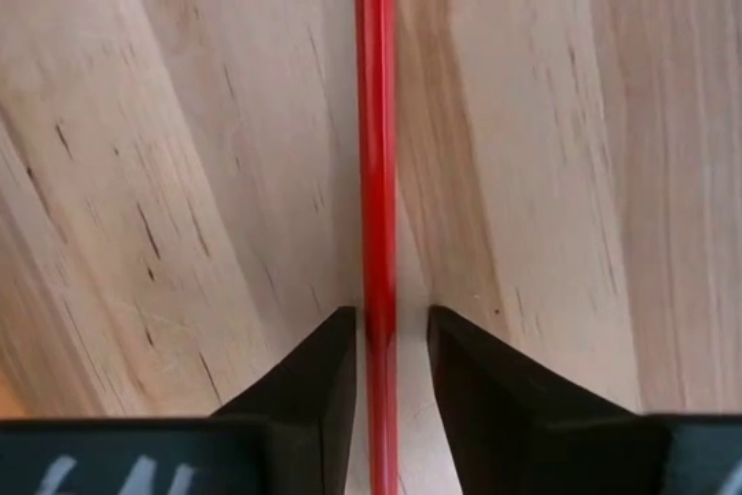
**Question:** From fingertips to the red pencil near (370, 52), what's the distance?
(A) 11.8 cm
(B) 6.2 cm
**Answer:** B

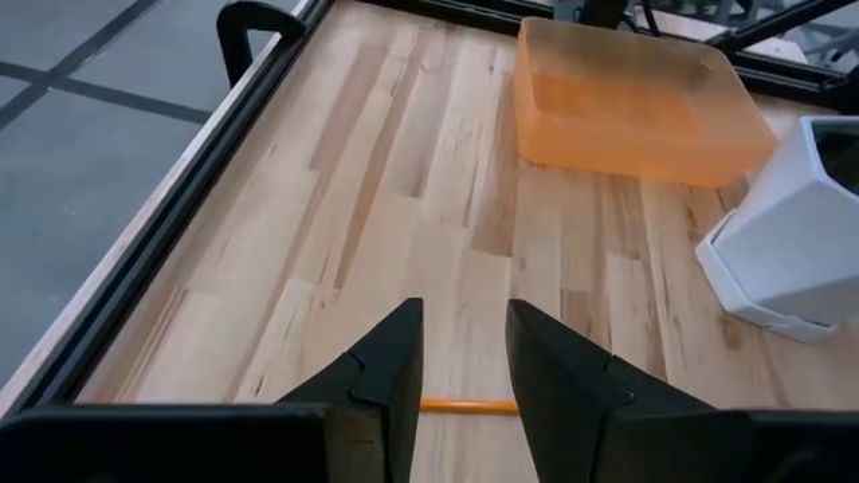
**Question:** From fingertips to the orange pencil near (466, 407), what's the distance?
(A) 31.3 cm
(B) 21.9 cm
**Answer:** B

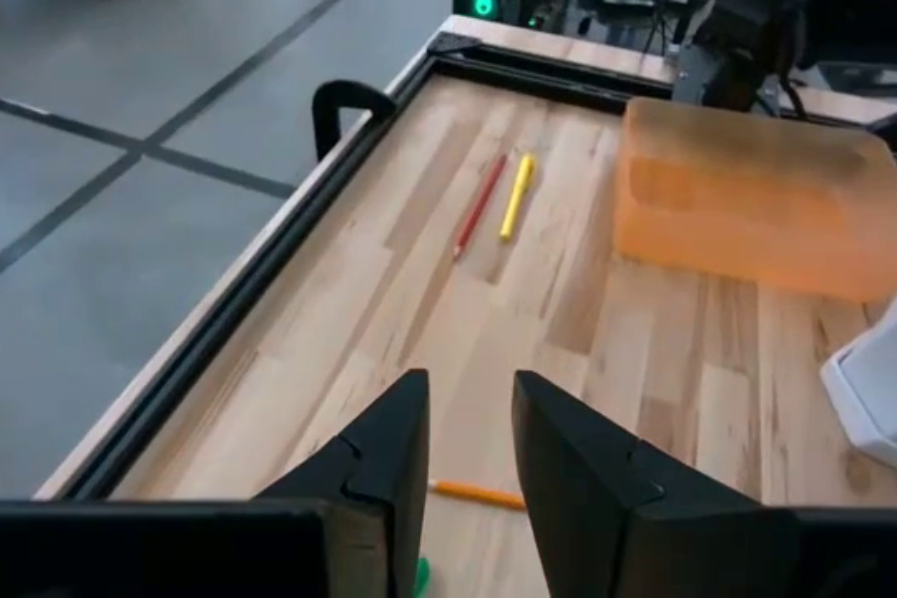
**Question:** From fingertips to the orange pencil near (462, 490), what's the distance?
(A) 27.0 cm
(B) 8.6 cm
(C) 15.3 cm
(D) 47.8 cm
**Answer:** A

